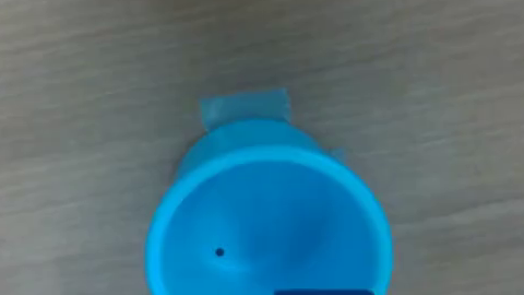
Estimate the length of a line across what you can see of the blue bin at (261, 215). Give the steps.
Physical size ≈ 9.5 cm
Opposite edges: (148, 285), (362, 183)
Apparent size = √((362 - 148)² + (285 - 183)²) = 237 px
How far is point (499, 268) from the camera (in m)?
0.352
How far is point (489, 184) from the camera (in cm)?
34.0
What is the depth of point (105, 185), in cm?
34.1
